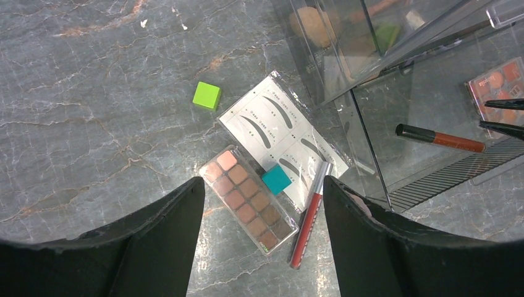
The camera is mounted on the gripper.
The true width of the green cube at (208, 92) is 2.7 centimeters.
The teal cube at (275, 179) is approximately 2.4 centimeters in width.
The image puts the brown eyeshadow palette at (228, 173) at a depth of 31.4 centimeters.
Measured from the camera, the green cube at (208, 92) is 29.5 centimeters away.
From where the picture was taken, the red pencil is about 32.2 centimeters away.
